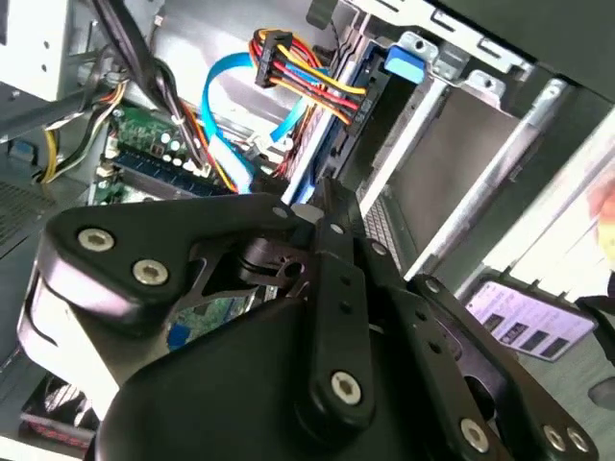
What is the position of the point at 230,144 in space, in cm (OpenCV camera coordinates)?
(-3.0, -3.3, 14.8)

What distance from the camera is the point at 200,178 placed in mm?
332

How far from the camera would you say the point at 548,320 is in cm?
43.2

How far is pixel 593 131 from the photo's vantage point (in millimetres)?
159

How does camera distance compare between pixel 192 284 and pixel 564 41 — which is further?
pixel 564 41

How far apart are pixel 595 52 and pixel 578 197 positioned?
0.895 feet

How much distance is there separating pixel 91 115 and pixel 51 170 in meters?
0.062

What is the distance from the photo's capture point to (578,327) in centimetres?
43.9

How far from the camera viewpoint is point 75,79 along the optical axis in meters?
0.244

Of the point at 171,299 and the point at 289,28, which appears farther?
the point at 289,28

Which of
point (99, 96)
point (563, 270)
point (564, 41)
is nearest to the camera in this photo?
point (564, 41)

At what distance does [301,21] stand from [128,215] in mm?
267

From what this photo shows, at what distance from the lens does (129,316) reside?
6.6 centimetres

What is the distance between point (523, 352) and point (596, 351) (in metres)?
1.538

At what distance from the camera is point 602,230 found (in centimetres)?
36.3

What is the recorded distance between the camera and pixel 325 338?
0.072m

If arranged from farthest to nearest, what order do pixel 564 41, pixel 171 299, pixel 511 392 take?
pixel 564 41 > pixel 511 392 > pixel 171 299

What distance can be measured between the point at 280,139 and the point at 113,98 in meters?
0.133

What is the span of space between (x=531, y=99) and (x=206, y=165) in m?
0.235

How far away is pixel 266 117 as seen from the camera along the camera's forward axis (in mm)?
330

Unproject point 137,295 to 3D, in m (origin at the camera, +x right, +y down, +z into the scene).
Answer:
(-0.029, 0.012, 0.066)

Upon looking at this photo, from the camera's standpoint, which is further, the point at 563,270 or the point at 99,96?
the point at 563,270

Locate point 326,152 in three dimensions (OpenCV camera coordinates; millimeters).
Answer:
(10, -39, 194)
